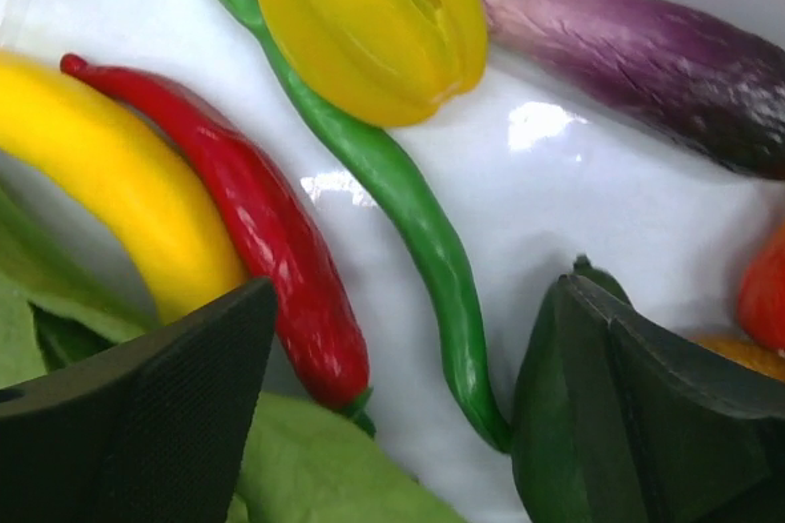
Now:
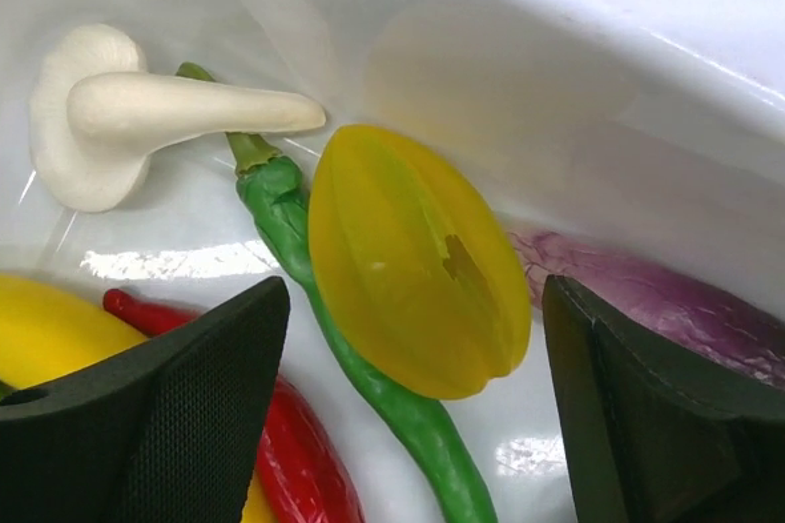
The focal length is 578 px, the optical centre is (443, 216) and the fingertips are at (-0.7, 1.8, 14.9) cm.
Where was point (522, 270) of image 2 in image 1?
out of view
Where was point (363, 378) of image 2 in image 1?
[318, 118]
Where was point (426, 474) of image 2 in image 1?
[385, 211]
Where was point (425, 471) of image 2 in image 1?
[384, 208]
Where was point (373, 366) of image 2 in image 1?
[327, 102]
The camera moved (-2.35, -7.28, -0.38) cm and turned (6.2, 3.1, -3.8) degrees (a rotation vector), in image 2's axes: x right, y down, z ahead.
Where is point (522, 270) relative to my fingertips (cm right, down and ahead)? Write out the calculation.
Match in image 1: out of view, so can't triangulate
Depth ≈ 19.8 cm
Right of the camera = (x − centre x) × depth ÷ focal length = (522 − 443) × 19.8 ÷ 578 = 2.7 cm
Down from the camera = (y − centre y) × depth ÷ focal length = (270 − 216) × 19.8 ÷ 578 = 1.8 cm
Offset = (right, down, depth) − fingertips = (2.7, 1.8, 19.8) − (-0.7, 1.8, 14.9) = (3.4, 0.0, 4.9) cm
Between the fingers? no
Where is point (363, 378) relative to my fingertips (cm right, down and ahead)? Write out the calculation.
Match in image 1: (318, 118)
Lens distortion: small
With the camera's turn undone = (318, 118) rotated by (-6.2, -3.1, 3.8) degrees = (291, 171)
Shift in y = 171 − 378 = -207 px
Pixels from centre = 171 − 216 = -45 px
Depth = (focal length × move down − pixels from centre × move ahead) ÷ shift = (578 × (-7.28) − (-45) × (-0.38)) ÷ (-207) = (-4207.84 − 17.1) ÷ (-207) = -4224.94 ÷ (-207) = 20.4 cm
Right of the camera = (x − centre x) × depth ÷ focal length = (363 − 443) × 20.4 ÷ 578 = -2.8 cm
Down from the camera = (y − centre y) × depth ÷ focal length = (378 − 216) × 20.4 ÷ 578 = 5.7 cm
Offset = (right, down, depth) − fingertips = (-2.8, 5.7, 20.4) − (-0.7, 1.8, 14.9) = (-2.1, 3.9, 5.5) cm
Between the fingers? no
